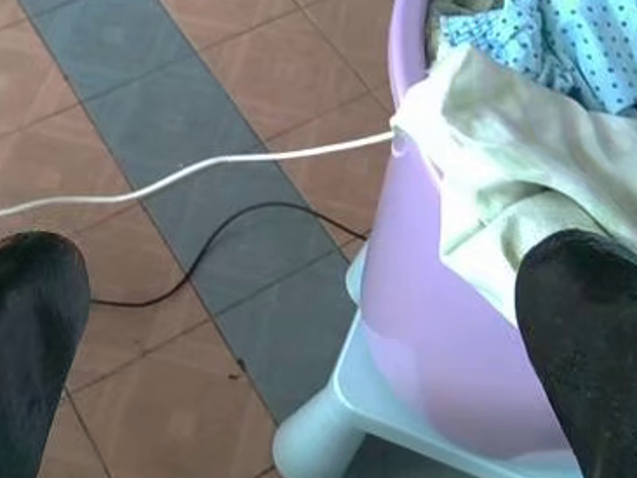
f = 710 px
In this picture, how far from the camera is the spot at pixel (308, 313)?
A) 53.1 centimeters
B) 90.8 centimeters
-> B
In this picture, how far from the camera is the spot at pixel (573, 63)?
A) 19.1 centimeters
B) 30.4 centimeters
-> B
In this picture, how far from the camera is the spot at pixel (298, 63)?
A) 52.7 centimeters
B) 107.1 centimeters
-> B
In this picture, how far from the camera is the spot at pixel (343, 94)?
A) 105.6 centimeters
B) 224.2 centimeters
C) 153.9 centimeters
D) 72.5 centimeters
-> A
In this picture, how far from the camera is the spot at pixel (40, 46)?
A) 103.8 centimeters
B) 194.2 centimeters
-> A
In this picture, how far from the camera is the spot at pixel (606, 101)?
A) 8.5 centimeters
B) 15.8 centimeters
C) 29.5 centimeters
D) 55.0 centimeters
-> C
